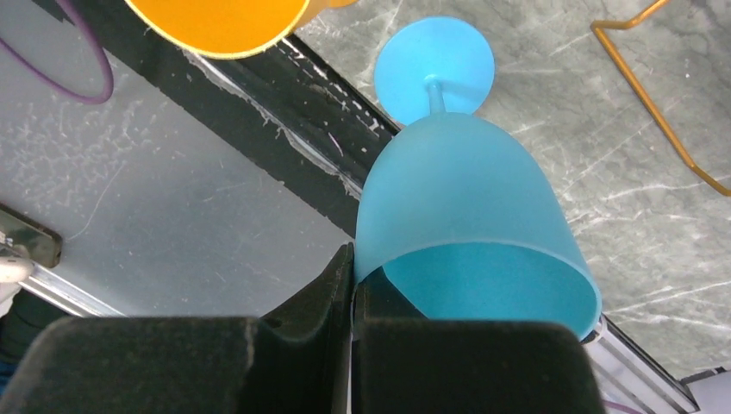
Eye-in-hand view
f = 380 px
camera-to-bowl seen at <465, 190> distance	11 centimetres.
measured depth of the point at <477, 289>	16 centimetres.
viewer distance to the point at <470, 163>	12 centimetres.
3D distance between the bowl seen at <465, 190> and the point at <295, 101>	25 centimetres.
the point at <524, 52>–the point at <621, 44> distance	6 centimetres.
